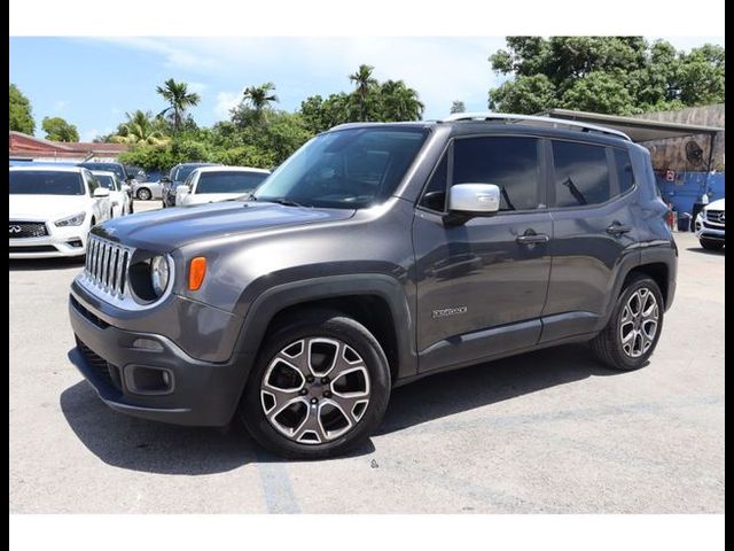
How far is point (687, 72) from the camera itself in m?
33.1

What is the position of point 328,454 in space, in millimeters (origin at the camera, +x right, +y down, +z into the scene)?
(-201, 934, 3455)

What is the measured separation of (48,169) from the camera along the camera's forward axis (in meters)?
11.0

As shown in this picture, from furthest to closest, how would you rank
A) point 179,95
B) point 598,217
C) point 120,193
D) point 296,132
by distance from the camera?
point 179,95 → point 296,132 → point 120,193 → point 598,217

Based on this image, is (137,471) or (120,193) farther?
(120,193)

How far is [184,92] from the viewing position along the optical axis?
56156 mm

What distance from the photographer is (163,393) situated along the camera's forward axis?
316cm

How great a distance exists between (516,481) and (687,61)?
37.0 meters

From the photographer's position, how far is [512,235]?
4117mm

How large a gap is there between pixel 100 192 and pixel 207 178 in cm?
197

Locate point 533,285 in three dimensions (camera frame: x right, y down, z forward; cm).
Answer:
(108, 6, 425)

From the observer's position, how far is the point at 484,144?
13.6 ft

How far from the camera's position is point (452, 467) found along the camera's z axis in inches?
134

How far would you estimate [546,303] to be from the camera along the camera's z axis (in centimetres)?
438

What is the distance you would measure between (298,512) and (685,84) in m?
36.4

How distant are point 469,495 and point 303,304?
1.24 m

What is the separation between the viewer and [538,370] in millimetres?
5180

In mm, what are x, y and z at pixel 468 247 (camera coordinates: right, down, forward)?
(594, -165, 3863)

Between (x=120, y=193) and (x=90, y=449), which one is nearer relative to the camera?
(x=90, y=449)

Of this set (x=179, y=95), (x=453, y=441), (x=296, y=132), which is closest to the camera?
(x=453, y=441)

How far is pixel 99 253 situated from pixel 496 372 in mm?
2959

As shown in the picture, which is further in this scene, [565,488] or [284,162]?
[284,162]

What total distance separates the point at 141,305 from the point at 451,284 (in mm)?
1685
